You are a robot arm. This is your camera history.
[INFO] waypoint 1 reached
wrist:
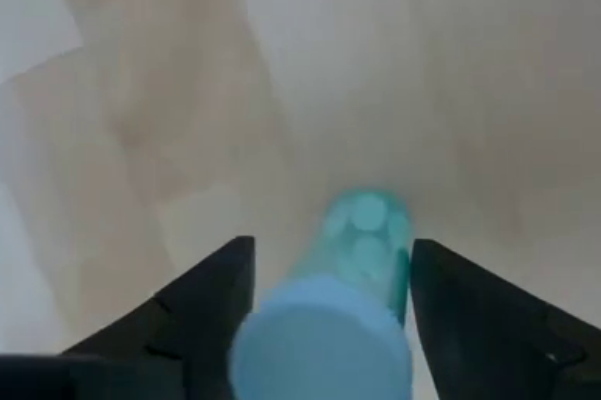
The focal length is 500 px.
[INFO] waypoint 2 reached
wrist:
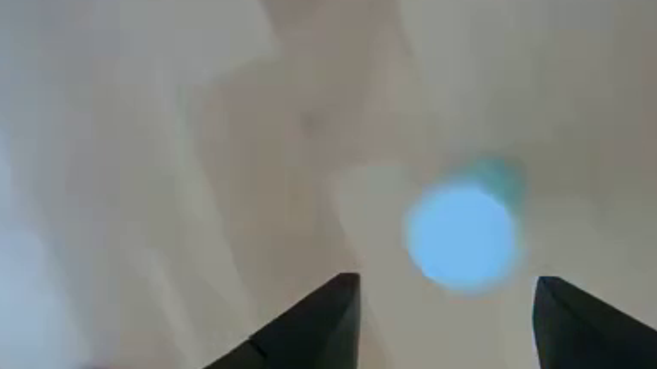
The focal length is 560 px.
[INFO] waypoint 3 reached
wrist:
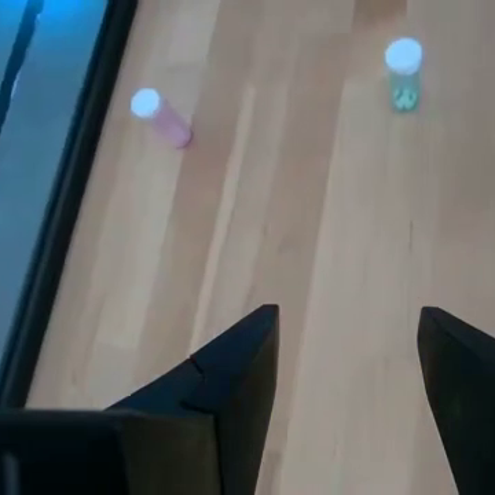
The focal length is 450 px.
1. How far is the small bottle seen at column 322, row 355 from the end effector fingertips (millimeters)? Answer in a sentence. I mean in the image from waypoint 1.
Distance is 38 mm.
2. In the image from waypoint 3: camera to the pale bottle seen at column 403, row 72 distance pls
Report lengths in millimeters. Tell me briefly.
Estimated at 323 mm.
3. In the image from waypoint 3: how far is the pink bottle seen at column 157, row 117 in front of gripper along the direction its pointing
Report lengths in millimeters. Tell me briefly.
About 290 mm along the axis.
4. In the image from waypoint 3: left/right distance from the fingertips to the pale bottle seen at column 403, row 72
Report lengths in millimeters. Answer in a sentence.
My estimate is 57 mm to the right.
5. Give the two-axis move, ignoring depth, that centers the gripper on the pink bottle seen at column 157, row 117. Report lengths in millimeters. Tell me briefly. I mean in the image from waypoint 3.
Roughly 139 mm to the left and 35 mm up.
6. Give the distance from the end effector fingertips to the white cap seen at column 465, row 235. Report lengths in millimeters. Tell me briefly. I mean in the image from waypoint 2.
Around 27 mm, I'd say.
